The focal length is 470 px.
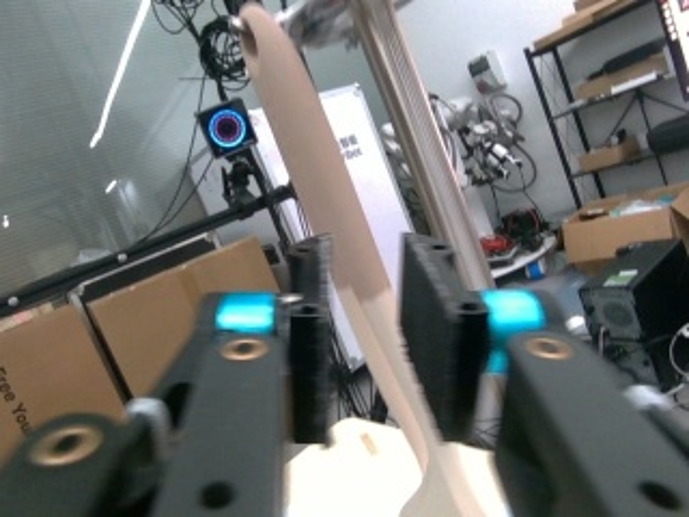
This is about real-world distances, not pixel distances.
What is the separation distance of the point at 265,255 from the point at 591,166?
76.43 inches

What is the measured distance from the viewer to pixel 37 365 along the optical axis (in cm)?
156.2

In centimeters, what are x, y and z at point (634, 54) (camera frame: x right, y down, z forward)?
(150.6, -106.2, 250.6)

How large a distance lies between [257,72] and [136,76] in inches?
114.83

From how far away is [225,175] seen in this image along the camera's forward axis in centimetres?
132.3

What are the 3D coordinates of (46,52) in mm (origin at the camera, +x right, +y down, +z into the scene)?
(-1602, -1105, 2402)

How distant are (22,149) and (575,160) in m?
3.131

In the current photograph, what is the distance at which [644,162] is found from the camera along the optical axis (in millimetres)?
2637

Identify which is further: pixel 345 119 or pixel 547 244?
pixel 547 244

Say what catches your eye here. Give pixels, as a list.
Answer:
- beige handle (336, 231)

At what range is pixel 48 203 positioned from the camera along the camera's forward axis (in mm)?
2356

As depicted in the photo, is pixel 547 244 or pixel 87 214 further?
pixel 547 244

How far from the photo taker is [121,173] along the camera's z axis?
2564 millimetres

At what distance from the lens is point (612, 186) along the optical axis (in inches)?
110.26

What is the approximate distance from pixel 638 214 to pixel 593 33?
1151 mm

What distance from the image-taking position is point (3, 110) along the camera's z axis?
2.279 m

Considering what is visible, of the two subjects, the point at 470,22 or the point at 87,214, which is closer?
the point at 87,214

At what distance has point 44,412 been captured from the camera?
1.554 m
